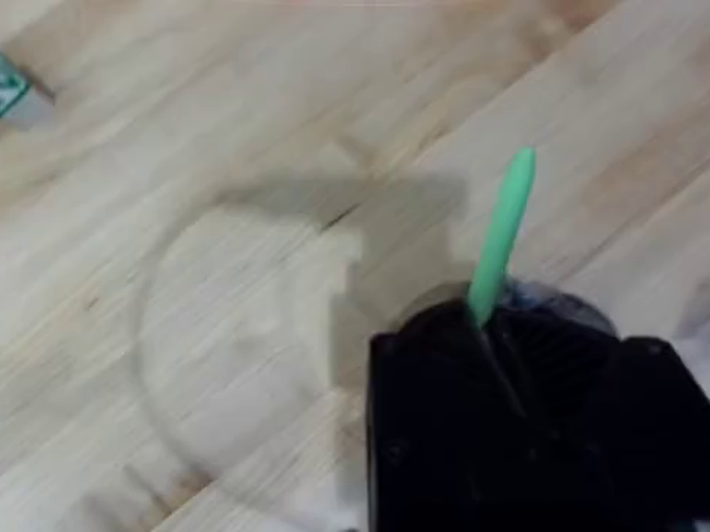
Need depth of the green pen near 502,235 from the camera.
Around 7.5 inches

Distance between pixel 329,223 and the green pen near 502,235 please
Around 7.9 inches

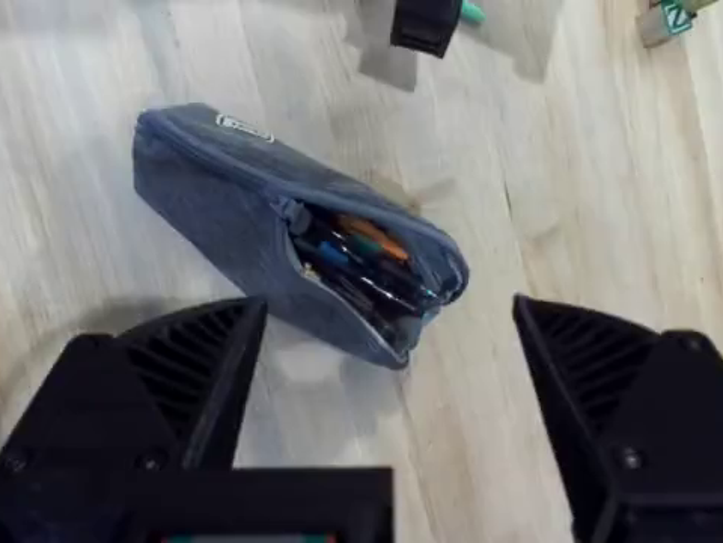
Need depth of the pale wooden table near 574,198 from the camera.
Around 18.8 inches

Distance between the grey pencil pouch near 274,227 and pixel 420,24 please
Around 6.0 inches

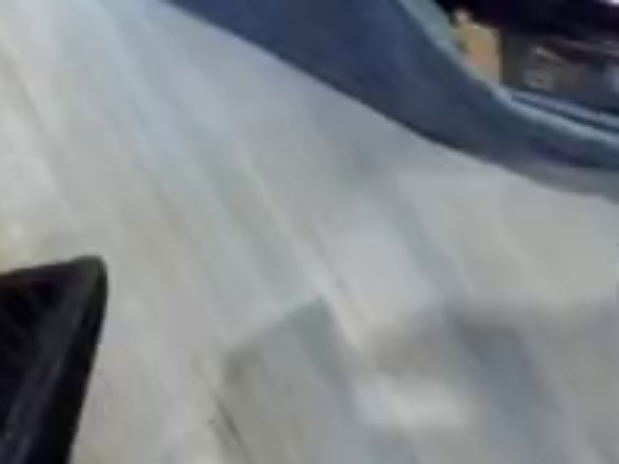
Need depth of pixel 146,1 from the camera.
Around 16.9 inches

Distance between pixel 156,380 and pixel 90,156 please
Around 3.4 inches

